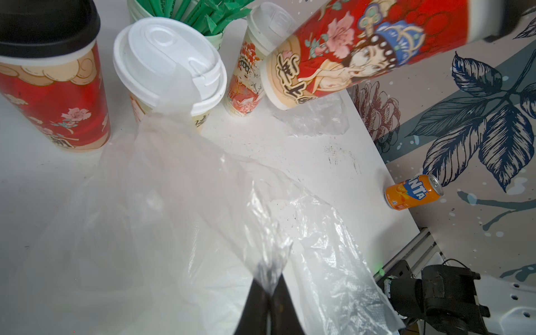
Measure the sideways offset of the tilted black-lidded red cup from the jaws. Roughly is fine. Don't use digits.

right: fifty-six millimetres

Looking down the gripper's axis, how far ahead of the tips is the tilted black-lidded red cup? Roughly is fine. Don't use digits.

one hundred fourteen millimetres

